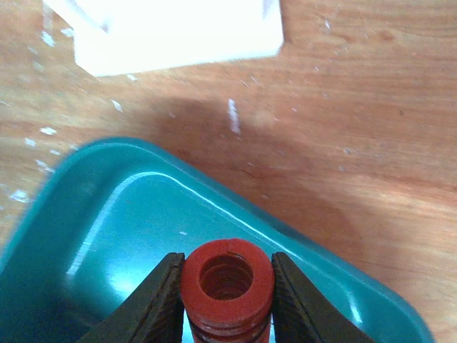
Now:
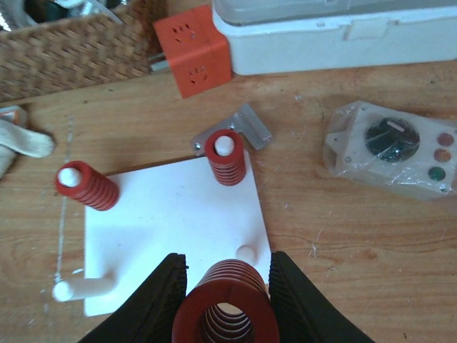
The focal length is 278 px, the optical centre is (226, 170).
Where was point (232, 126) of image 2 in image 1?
out of view
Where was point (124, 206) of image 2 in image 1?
out of view
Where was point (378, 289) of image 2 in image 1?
[385, 70]
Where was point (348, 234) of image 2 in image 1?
[367, 13]
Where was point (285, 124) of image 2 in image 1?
out of view
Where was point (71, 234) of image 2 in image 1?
out of view
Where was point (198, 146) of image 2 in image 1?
out of view
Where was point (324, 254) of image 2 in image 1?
[336, 32]
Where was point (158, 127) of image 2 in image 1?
out of view
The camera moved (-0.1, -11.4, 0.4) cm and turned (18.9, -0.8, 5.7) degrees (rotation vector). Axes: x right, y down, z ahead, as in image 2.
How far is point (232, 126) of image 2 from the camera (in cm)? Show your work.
Same point in image 1: out of view, so can't triangulate
Estimated depth ≈ 28.2 cm
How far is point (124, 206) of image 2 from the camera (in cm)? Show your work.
Same point in image 1: out of view, so can't triangulate
Estimated depth ≈ 25.3 cm
